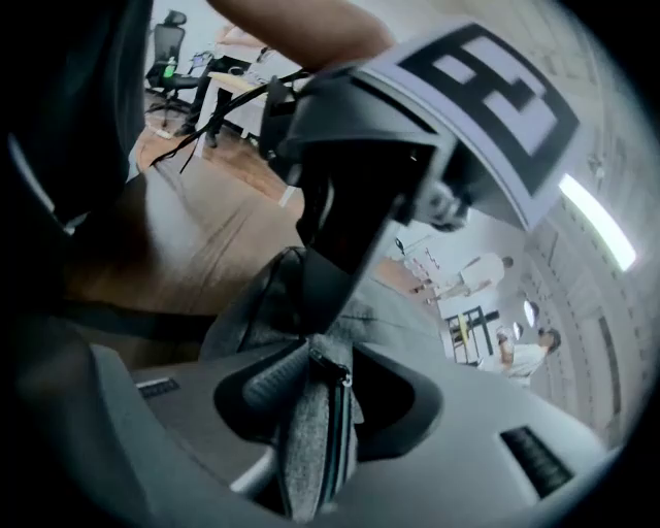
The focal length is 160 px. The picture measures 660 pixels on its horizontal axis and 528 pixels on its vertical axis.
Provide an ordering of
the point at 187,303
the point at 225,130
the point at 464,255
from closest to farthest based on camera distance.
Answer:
the point at 187,303
the point at 225,130
the point at 464,255

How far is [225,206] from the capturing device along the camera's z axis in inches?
9.10

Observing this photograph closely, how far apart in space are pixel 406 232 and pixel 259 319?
10.208ft

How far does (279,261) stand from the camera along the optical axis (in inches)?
6.51

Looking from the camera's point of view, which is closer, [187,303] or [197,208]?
[187,303]

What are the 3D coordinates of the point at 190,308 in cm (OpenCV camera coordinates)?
(-15.6, 5.4, 14.0)

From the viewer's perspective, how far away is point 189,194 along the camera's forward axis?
0.198 meters

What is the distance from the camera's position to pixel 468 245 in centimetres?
263.7

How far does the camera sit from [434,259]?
3.050 m

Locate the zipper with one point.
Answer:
(335, 422)

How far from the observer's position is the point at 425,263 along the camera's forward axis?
312.9cm

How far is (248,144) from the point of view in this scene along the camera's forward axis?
1722 millimetres

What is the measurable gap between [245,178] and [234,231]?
62.29 inches

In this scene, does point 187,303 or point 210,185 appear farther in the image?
point 210,185

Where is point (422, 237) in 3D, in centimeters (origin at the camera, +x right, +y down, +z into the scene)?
(184.0, -45.3, 275.9)

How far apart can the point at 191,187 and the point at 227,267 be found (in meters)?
0.171

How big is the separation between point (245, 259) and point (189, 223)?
0.340 feet

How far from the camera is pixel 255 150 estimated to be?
1.761m
